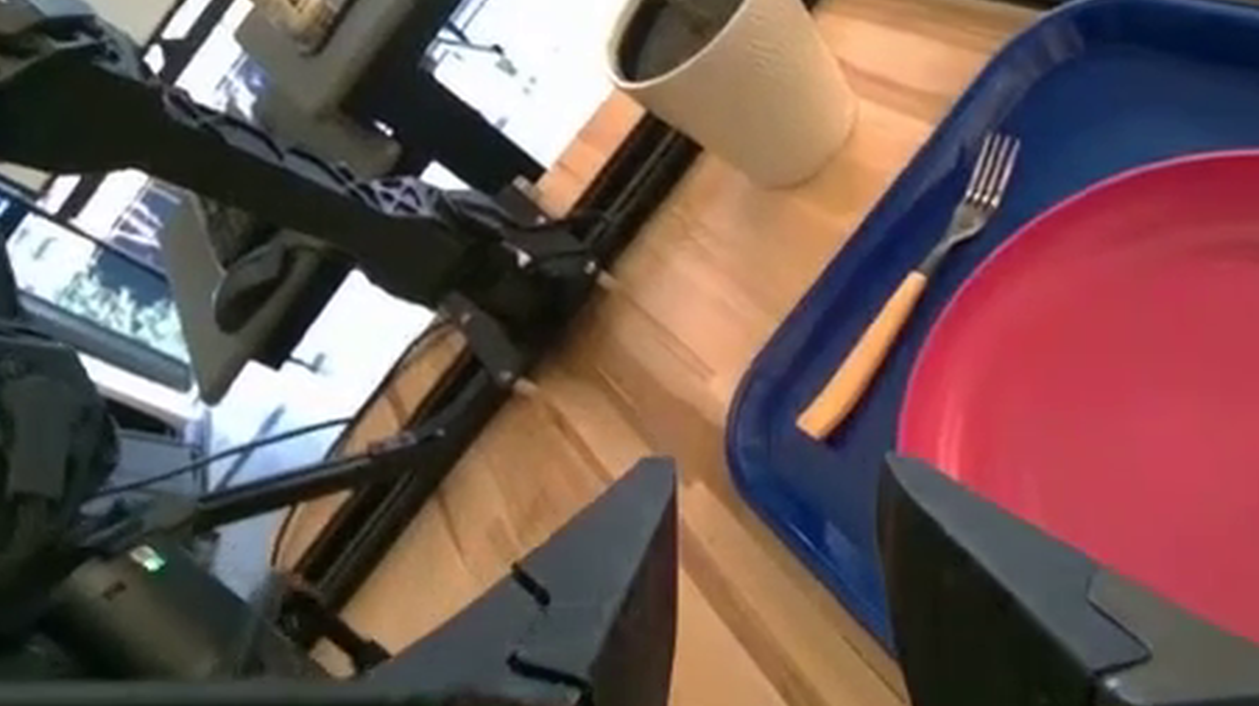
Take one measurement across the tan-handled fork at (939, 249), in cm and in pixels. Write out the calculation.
Actual size ~ 20.6 cm
Endpoints: (816, 436), (1012, 140)
Size in pixels = sqrt((1012 - 816)**2 + (436 - 140)**2) = 355 px
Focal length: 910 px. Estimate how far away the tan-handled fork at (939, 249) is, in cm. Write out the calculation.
Distance from the camera = focal length * actual size / size in pixels = 910 * 20.6 / 355 = 52.8 cm
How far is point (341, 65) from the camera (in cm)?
95.9
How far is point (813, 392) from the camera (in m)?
0.531
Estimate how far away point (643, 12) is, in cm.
61.5
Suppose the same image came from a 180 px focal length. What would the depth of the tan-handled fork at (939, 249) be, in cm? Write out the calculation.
Distance from the camera = focal length * actual size / size in pixels = 180 * 20.6 / 355 = 10.4 cm
